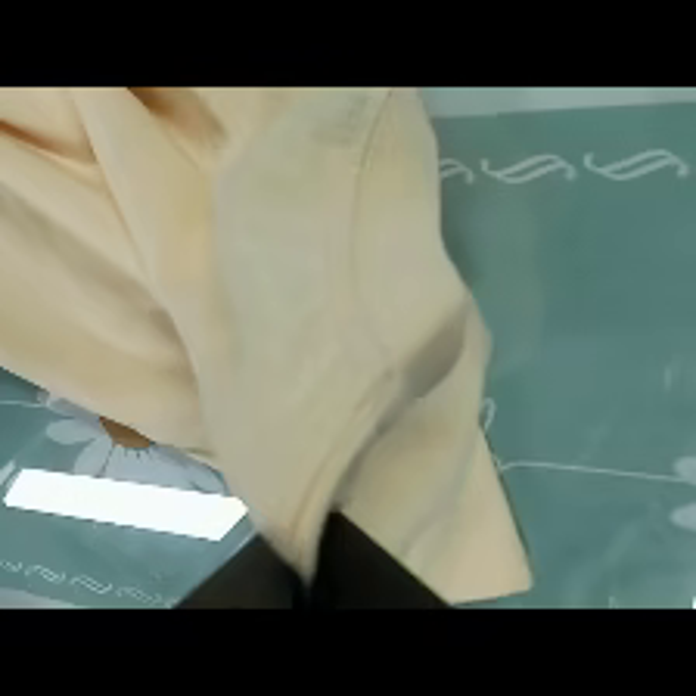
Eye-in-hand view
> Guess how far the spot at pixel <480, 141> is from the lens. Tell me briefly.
260 millimetres, roughly.
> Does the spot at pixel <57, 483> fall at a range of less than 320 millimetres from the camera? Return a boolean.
False
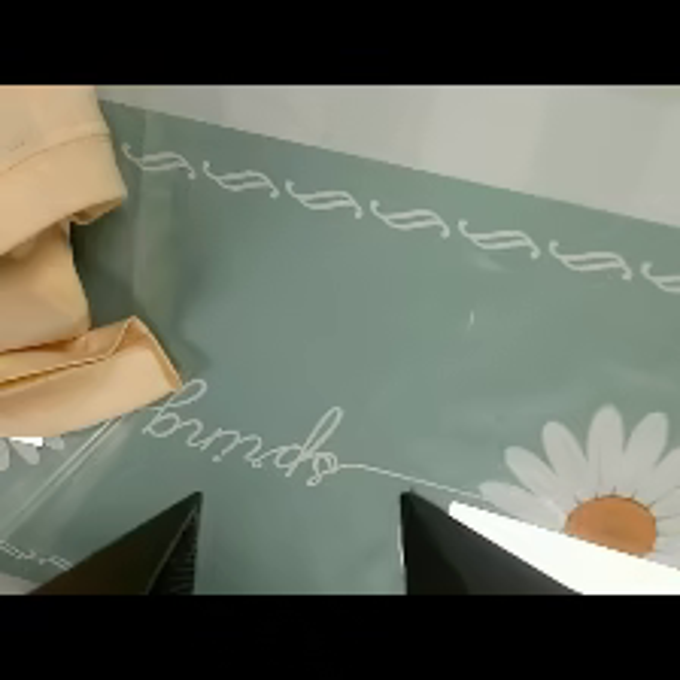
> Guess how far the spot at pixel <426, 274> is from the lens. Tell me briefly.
286 millimetres, roughly.
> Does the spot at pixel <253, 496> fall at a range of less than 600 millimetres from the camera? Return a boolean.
True
